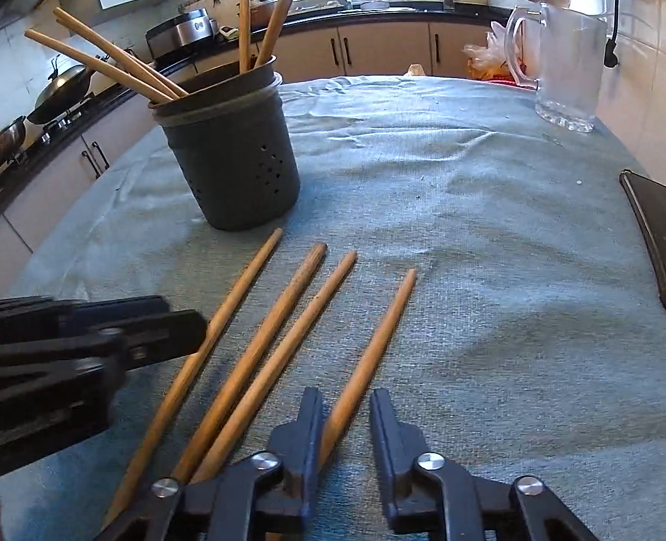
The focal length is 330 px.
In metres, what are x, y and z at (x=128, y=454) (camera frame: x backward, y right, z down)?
(-0.118, -0.103, 0.086)

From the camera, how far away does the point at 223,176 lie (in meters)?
0.18

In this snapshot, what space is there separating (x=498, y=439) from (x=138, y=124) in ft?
4.71

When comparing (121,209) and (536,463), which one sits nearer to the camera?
(536,463)

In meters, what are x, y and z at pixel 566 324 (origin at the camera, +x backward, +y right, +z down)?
(-0.129, 0.115, 0.023)

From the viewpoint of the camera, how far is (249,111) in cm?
16.2

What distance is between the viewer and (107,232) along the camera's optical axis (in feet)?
0.86

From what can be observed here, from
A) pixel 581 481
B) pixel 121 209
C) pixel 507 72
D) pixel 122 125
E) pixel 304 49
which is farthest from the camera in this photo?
pixel 304 49

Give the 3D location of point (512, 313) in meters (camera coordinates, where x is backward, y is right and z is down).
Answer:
(-0.139, 0.086, 0.019)

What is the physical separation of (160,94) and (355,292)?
0.17 metres

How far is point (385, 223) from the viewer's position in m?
0.20

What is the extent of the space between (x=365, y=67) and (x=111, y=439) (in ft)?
4.80

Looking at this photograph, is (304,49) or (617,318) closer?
(617,318)

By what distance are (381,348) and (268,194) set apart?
123mm

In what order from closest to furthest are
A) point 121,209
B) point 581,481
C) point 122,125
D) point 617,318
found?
point 581,481, point 617,318, point 121,209, point 122,125

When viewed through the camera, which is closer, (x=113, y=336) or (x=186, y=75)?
(x=113, y=336)

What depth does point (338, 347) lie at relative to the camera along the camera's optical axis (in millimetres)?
144

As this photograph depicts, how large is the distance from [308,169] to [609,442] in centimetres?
26.5

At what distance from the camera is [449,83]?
388 millimetres

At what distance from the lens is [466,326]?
0.14m

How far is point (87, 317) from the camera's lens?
11.2 centimetres

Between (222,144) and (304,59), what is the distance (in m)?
1.36

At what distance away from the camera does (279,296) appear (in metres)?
0.17
